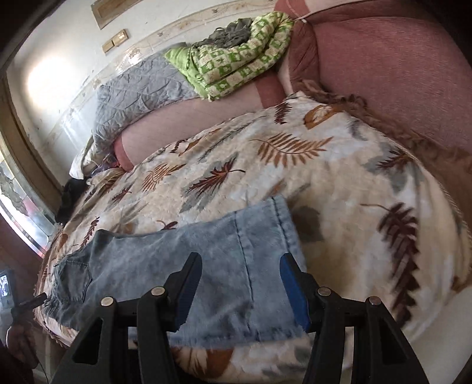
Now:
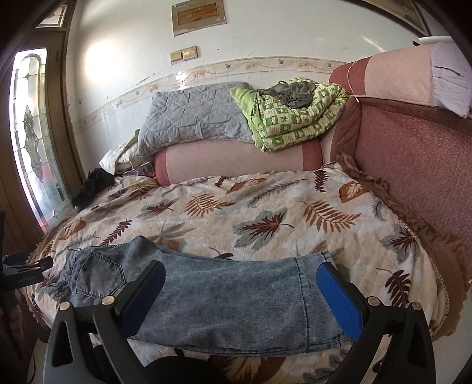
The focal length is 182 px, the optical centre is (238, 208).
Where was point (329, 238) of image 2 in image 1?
[290, 174]
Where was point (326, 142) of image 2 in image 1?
[282, 73]
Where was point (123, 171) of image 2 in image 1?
[90, 172]
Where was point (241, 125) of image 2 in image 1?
[181, 83]
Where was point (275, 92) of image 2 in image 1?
[211, 40]
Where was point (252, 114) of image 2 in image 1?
[187, 68]
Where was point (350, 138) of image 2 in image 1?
[308, 62]
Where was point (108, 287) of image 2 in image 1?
[81, 288]
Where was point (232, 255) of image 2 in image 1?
[176, 223]
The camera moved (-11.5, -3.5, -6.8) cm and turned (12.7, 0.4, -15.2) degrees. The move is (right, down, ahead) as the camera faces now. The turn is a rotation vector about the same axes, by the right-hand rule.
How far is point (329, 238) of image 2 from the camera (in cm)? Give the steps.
Match in image 1: (290, 174)
Lens distortion: too large to triangulate
Estimated depth ≈ 36.6 cm
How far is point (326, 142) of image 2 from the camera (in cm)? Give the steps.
Match in image 1: (282, 73)
Lens distortion: too large to triangulate
Estimated depth ≈ 72.1 cm
